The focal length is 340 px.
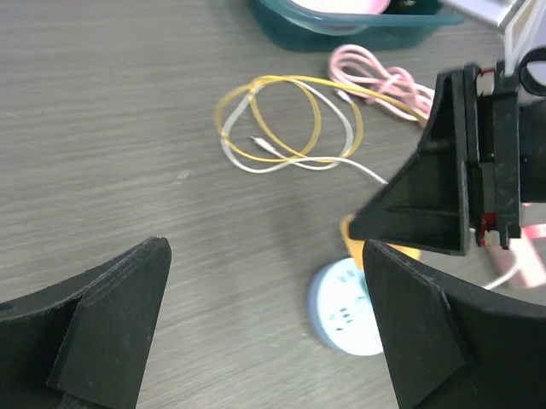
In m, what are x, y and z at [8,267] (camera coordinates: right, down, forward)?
(-0.233, 0.054, 0.291)

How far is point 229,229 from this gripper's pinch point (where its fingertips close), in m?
0.218

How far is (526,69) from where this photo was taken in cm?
15.6

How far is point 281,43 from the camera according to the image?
1.524 ft

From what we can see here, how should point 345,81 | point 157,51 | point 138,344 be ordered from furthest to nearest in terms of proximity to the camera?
point 345,81
point 157,51
point 138,344

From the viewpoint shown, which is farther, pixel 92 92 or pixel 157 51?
pixel 157 51

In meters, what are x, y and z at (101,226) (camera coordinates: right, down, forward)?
(-0.169, 0.019, 0.325)

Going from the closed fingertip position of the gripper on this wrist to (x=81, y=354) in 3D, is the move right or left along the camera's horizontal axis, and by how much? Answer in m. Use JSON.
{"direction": "left", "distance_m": 0.042}

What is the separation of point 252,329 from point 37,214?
0.767 ft

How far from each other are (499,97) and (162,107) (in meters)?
0.335

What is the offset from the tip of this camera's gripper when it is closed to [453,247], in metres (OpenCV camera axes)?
(0.106, 0.005, 0.040)

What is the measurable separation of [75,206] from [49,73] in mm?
157

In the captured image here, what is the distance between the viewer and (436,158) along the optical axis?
0.617 feet

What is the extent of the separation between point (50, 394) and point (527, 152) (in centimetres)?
20.8

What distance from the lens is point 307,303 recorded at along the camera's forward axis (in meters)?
0.361

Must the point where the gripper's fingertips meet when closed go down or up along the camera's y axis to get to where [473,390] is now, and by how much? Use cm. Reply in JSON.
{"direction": "down", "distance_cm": 2.3}

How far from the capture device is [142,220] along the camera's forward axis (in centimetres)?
33.9

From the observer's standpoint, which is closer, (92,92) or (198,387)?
(198,387)

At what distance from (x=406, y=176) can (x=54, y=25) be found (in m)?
0.423

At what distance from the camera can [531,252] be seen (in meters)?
0.419

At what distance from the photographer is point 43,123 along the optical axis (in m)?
0.340

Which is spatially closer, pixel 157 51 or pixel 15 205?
pixel 15 205

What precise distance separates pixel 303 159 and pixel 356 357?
0.234 metres

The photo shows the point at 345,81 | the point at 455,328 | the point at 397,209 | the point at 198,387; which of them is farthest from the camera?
the point at 345,81

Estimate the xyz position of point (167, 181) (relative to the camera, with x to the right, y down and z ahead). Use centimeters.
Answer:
(-11.4, -2.7, 36.0)

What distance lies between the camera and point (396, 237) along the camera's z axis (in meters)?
0.217

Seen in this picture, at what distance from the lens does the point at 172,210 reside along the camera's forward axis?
35.1 cm
